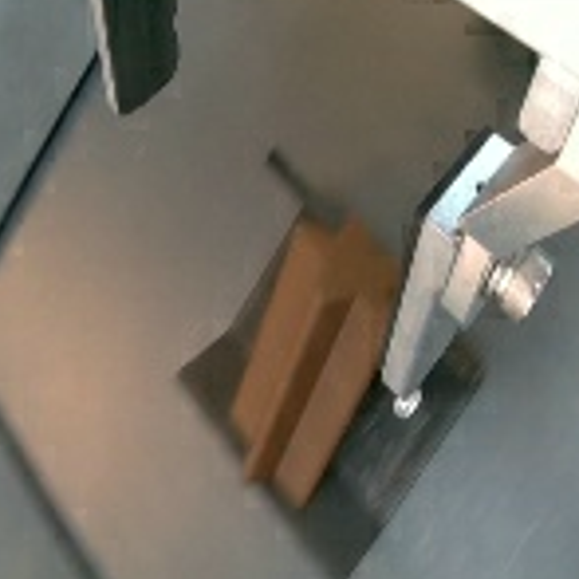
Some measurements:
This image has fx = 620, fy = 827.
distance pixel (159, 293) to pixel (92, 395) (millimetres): 68
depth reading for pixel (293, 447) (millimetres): 298
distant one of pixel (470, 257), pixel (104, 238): pixel (104, 238)
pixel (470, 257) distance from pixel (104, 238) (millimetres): 329
